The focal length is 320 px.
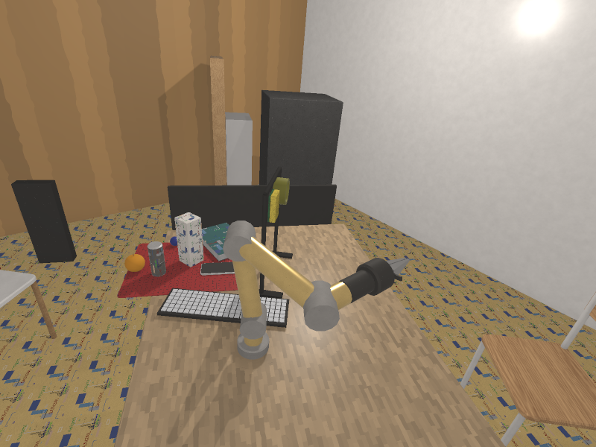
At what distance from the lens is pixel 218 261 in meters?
1.373

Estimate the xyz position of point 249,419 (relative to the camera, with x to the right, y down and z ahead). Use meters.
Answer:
(-0.120, 0.489, 0.805)

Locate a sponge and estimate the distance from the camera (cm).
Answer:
(273, 205), 111.5 cm

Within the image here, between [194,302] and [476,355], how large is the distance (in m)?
1.476

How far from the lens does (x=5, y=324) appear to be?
6.637 ft

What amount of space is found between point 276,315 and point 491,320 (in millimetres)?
2056

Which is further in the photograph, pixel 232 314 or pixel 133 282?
pixel 133 282

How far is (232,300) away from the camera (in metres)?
1.146

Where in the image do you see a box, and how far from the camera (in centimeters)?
[189, 238], 126.6 centimeters

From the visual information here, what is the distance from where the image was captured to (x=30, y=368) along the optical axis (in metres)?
1.776

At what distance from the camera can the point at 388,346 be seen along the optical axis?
41.11 inches

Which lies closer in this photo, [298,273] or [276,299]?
[298,273]

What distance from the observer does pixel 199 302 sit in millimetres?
1130

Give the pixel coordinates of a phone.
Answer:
(217, 268)

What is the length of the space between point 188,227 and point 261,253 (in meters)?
0.591

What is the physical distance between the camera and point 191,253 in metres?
1.303

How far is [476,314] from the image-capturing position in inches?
97.17

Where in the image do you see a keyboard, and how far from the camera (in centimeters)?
(219,307), 111.2 centimeters

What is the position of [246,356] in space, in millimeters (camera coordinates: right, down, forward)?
(-151, 393, 951)

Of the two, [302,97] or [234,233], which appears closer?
[234,233]

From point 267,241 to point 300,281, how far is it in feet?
2.835
